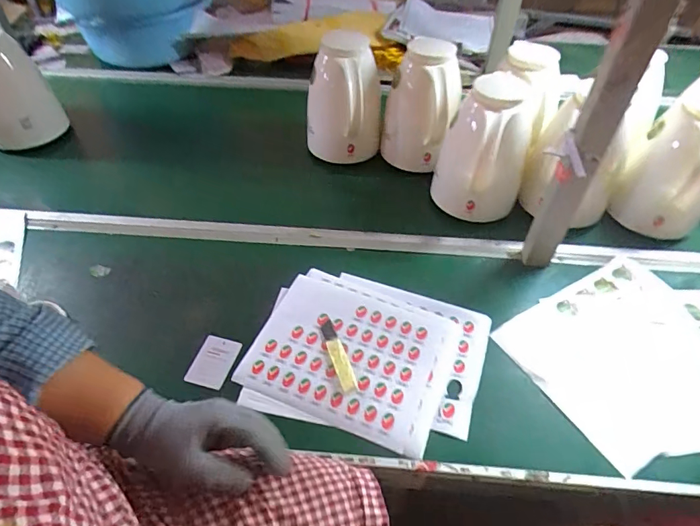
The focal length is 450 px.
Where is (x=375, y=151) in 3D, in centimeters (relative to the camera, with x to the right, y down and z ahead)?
(4.4, -19.6, 78.0)

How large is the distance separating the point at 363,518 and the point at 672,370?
0.445 meters

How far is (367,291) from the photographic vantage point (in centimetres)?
62.8

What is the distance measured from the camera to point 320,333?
23.07 inches

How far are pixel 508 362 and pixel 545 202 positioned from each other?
0.236 meters

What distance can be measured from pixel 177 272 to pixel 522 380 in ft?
1.613

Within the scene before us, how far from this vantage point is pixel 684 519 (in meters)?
0.494

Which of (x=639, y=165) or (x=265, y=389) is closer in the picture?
(x=265, y=389)

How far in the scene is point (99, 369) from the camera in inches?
16.18

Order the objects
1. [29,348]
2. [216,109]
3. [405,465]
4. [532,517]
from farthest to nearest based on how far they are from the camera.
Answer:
1. [216,109]
2. [532,517]
3. [405,465]
4. [29,348]

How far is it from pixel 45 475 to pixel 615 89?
60.2 cm

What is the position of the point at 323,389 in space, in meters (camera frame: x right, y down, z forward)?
(-0.032, 0.153, 0.539)

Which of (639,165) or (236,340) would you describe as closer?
(236,340)

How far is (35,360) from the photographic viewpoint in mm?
368

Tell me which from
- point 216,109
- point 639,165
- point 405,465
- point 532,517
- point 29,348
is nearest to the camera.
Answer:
point 29,348

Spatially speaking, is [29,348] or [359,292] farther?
[359,292]

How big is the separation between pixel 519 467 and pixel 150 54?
104.4 cm

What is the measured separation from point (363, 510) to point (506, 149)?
21.22 inches

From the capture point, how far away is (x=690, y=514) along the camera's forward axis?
490mm

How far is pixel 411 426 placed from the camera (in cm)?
51.2

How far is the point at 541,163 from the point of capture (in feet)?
2.166

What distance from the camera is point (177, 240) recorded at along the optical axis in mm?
679

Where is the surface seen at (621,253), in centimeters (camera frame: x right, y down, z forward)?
(42.2, -1.4, 69.1)
